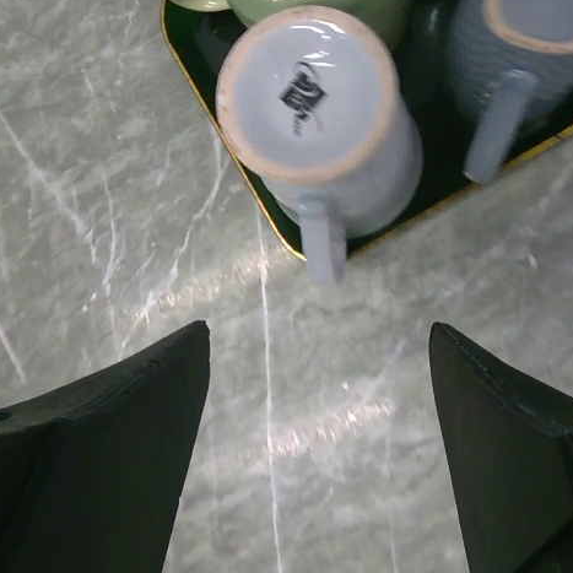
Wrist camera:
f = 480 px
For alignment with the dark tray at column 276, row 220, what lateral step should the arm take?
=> From here, 2.9cm left.
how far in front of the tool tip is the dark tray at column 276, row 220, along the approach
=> 11.7cm or so.
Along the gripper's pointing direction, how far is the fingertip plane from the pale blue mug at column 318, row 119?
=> 7.9cm or so.
